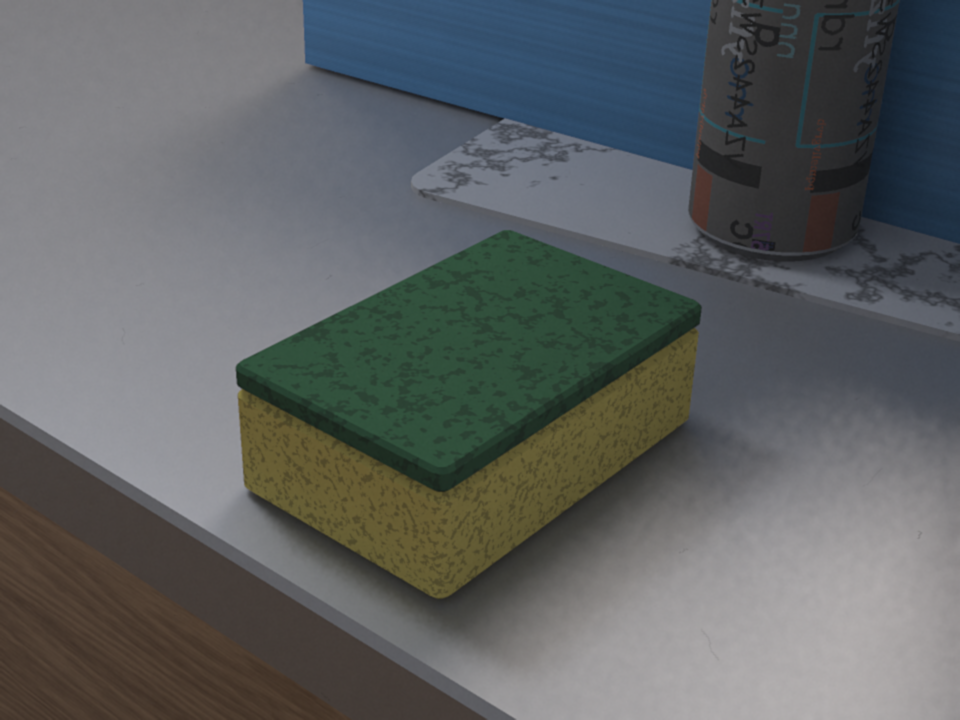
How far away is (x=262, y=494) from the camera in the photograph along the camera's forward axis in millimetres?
321

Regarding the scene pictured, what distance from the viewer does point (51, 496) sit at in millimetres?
353

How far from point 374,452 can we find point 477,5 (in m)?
0.270

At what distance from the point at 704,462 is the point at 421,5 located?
0.837ft

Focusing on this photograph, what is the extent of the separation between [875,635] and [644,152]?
0.246 m

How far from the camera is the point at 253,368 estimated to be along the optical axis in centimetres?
30.8

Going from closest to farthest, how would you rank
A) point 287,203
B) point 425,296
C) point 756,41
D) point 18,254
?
point 425,296
point 756,41
point 18,254
point 287,203

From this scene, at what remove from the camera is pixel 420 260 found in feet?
1.413

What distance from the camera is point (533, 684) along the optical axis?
0.276 metres

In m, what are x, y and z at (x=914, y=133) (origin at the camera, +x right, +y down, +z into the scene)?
(0.134, -0.070, 0.439)

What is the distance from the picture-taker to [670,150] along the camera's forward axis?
492 mm

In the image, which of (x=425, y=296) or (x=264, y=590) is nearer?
(x=264, y=590)

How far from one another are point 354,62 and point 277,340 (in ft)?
0.674

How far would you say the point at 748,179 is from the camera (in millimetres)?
418

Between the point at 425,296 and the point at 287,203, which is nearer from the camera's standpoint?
the point at 425,296

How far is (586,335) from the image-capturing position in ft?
1.065

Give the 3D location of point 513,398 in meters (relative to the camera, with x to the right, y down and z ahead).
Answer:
(0.007, 0.008, 0.301)

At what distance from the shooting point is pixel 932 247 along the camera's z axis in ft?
1.451

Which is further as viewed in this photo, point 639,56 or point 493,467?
point 639,56

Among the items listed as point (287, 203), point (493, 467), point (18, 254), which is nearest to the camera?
point (493, 467)

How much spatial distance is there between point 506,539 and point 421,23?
0.925ft

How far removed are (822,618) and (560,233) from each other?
186mm

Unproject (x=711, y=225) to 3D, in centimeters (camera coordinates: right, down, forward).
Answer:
(7.0, -4.1, 43.3)
